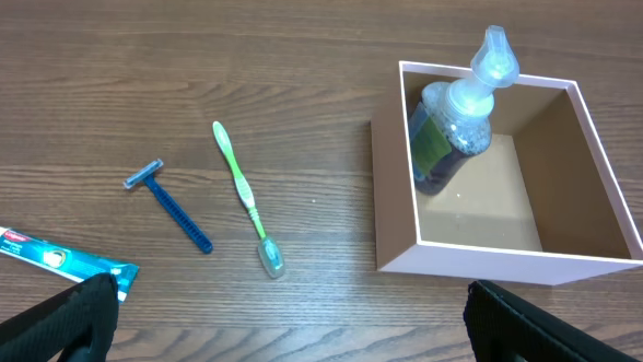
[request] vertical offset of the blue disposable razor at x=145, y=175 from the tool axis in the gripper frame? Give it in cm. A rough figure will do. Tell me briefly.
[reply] Shift 10 cm down.
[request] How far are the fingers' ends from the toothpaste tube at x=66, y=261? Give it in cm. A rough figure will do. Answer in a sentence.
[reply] The toothpaste tube at x=66, y=261 lies roughly 30 cm from the fingertips.
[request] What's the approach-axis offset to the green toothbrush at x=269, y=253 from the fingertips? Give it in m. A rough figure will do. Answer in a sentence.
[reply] The approach depth from the fingertips to the green toothbrush at x=269, y=253 is about 0.19 m.
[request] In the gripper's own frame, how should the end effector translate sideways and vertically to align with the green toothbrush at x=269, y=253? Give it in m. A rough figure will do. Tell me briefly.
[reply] You'd move 0.02 m to the left and 0.15 m down.
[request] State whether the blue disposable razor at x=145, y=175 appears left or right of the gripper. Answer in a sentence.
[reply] To center on the blue disposable razor at x=145, y=175, the arm must translate left.
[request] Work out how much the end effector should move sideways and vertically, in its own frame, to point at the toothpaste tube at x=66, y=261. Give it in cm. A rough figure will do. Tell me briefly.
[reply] Move 20 cm to the left and 14 cm down.
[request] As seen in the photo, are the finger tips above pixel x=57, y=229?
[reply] No.
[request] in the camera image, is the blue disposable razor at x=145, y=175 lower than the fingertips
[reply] No.
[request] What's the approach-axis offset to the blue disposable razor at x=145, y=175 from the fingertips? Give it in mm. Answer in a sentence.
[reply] The axial distance from the jaws to the blue disposable razor at x=145, y=175 is 253 mm.
